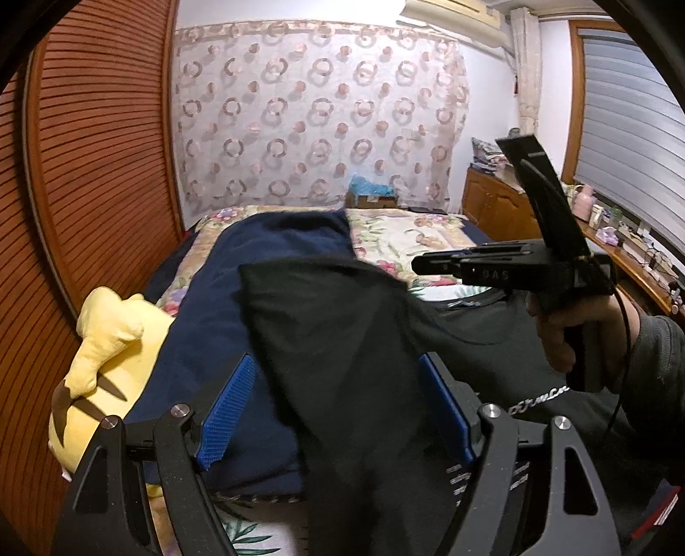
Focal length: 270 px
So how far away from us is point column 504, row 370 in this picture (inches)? Depth: 9.9 inches.
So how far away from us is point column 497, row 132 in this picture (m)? I'd say 1.766 meters.
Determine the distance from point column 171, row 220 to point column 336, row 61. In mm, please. It comes to 1478 millimeters.
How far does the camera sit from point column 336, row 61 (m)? Estimated at 1.371 meters.
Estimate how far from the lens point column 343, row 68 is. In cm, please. Somewhere near 140.8 centimeters.
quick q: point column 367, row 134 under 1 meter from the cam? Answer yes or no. No
